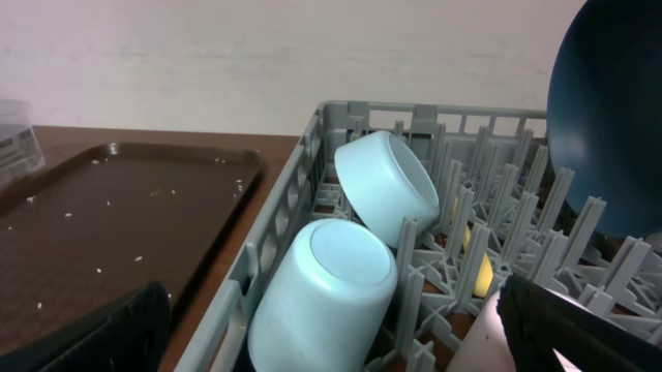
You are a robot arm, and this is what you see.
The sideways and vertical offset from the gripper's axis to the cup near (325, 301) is 0.1 cm to the left and 4.3 cm down.
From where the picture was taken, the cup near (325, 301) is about 15.6 cm away.
